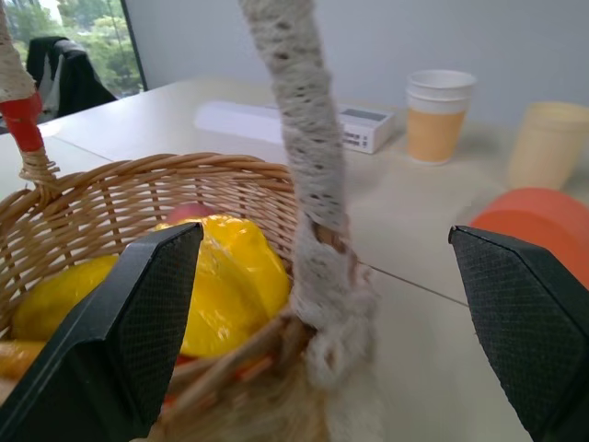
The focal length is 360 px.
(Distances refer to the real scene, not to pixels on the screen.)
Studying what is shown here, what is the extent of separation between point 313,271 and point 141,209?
7.35 inches

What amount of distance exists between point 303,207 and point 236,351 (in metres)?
0.046

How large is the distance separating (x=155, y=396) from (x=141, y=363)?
0.010 meters

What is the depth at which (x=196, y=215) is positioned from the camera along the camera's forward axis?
0.820ft

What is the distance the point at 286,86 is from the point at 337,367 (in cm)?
8.2

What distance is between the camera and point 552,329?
63 mm

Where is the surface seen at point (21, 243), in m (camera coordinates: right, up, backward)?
(-0.154, -0.013, -0.206)

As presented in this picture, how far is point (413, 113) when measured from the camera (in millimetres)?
420

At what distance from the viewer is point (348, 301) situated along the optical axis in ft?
0.362

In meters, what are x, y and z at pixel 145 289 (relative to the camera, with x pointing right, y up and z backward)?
(-0.027, -0.013, -0.067)

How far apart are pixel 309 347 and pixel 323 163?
2.28 inches

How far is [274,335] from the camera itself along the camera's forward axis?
0.113 meters

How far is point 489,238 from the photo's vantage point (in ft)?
0.278

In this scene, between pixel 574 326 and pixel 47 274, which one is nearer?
pixel 574 326

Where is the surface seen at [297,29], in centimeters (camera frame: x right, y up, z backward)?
(0.2, 4.3, -8.1)

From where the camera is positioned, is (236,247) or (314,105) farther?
(236,247)

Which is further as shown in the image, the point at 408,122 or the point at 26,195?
the point at 408,122

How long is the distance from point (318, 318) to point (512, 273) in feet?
0.184

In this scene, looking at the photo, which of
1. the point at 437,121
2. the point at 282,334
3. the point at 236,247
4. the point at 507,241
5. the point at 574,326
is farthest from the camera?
the point at 437,121

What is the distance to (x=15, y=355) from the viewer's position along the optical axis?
14.9cm

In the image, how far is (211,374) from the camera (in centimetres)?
10.0

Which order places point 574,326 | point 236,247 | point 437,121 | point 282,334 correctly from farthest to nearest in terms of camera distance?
1. point 437,121
2. point 236,247
3. point 282,334
4. point 574,326

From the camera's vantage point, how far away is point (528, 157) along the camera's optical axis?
355 mm
